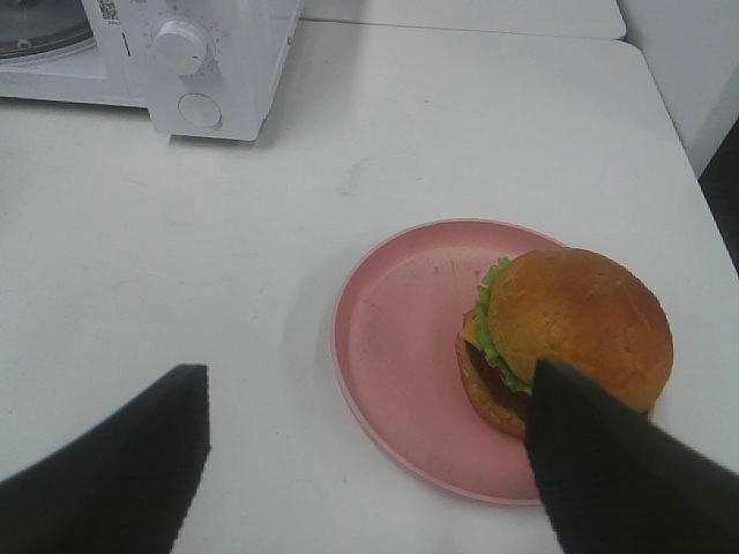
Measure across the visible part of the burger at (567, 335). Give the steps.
Real size ≈ 12.3 cm
Endpoints: (457, 358), (665, 315)
Size in pixels = sqrt((665 - 457)^2 + (358 - 315)^2) = 212 px
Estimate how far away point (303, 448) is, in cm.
36.0
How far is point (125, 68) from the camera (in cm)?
47.3
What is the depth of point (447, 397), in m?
0.378
